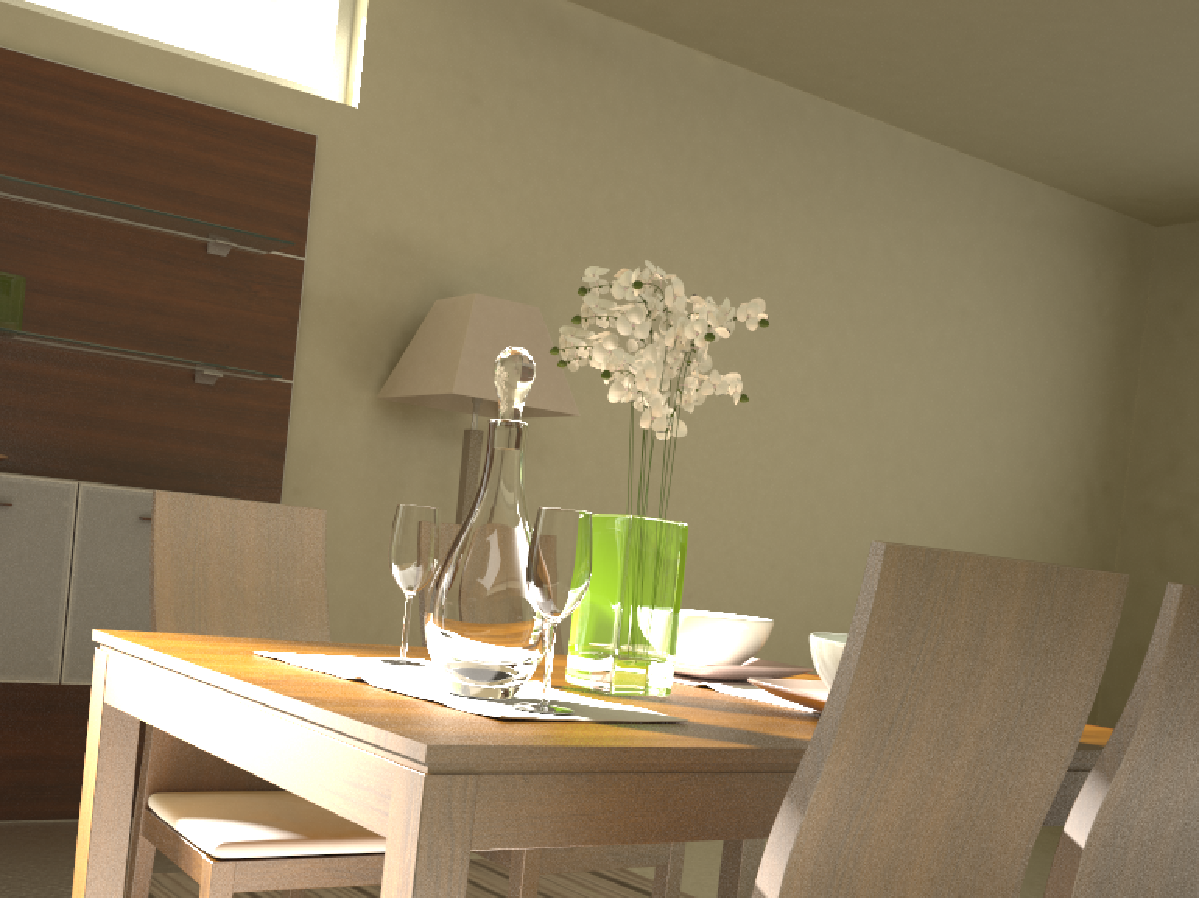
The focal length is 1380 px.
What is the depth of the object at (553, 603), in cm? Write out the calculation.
Endpoints: (563, 508), (549, 712)
Real size ~ 23.6 cm
Size in pixels = sqrt((563 - 549)**2 + (712 - 508)**2) = 204 px
Depth = focal length * real size / size in pixels = 1380 * 23.6 / 204 = 159.6 cm
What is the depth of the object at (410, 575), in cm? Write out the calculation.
Endpoints: (414, 504), (405, 664)
Real size ~ 23.4 cm
Size in pixels = sqrt((414 - 405)**2 + (664 - 504)**2) = 160 px
Depth = focal length * real size / size in pixels = 1380 * 23.4 / 160 = 201.8 cm
